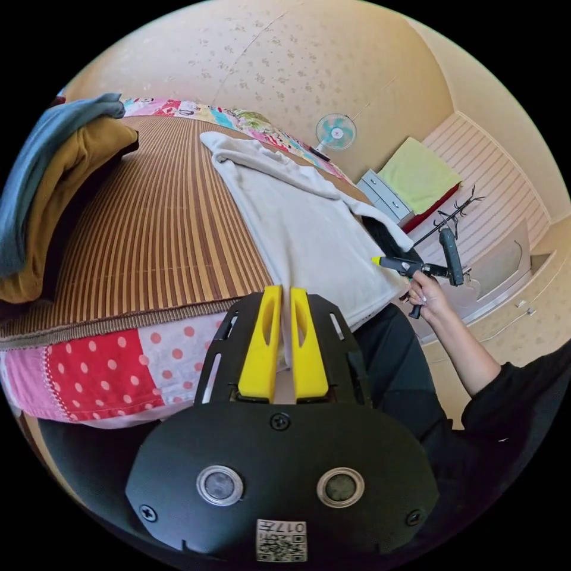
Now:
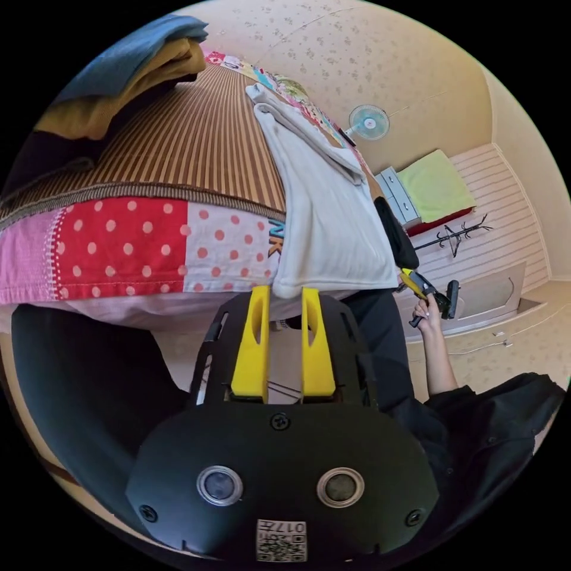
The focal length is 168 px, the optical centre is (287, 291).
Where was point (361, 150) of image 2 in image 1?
[337, 162]
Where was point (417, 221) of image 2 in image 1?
[410, 216]
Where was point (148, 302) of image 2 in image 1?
[140, 415]
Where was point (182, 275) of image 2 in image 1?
[159, 395]
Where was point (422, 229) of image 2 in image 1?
[417, 222]
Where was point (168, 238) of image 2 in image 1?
[132, 370]
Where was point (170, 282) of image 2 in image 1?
[151, 401]
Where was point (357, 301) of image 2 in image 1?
[368, 332]
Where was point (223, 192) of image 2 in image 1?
[169, 304]
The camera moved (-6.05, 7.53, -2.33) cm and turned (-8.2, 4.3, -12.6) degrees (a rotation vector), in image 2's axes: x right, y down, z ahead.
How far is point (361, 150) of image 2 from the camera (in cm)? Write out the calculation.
In image 1: (337, 162)
Lens distortion: too large to triangulate
Estimated depth ≈ 167.2 cm
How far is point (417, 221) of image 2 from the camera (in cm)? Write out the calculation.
In image 1: (410, 216)
Lens distortion: too large to triangulate
Estimated depth ≈ 190.9 cm
